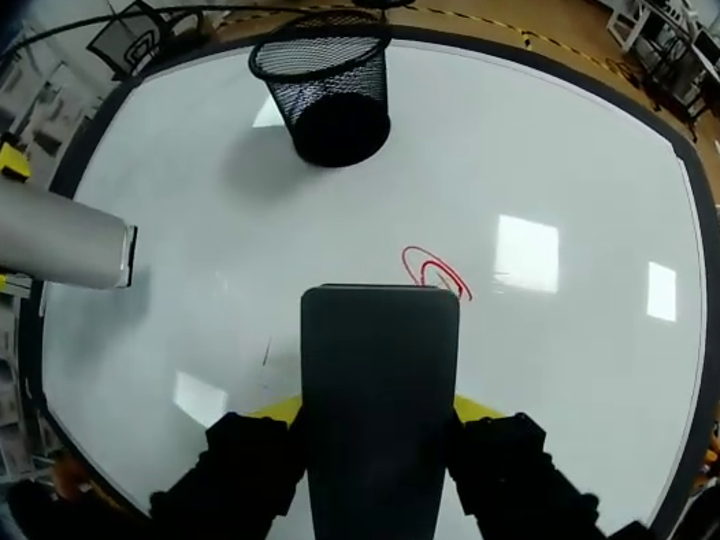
1. Which is further into the scene, the spot at pixel [403, 346] or the red scribble at [435, 270]?
[A] the red scribble at [435, 270]
[B] the spot at pixel [403, 346]
A
2. If I'm looking through this camera, how far away is the eraser at [375, 411]?
[A] 5 centimeters
[B] 8 centimeters
B
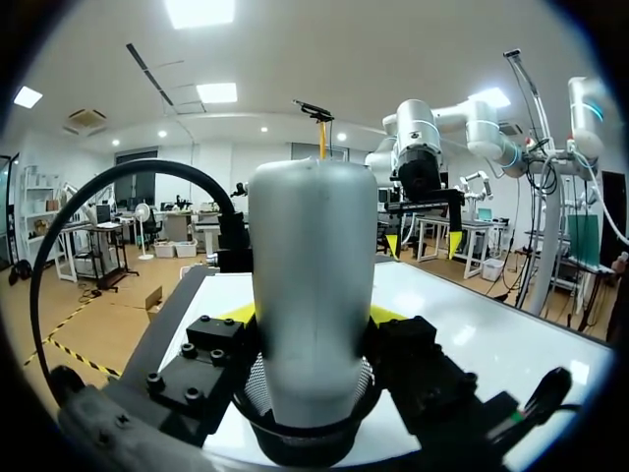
3. Which is further into the scene, the inspection probe at [312, 246] or the spot at pixel [420, 93]?
[A] the inspection probe at [312, 246]
[B] the spot at pixel [420, 93]
B
4. If I'm looking through this camera, how far away is the spot at pixel [165, 348]?
[A] 9 centimeters
[B] 19 centimeters
[C] 4 centimeters
B
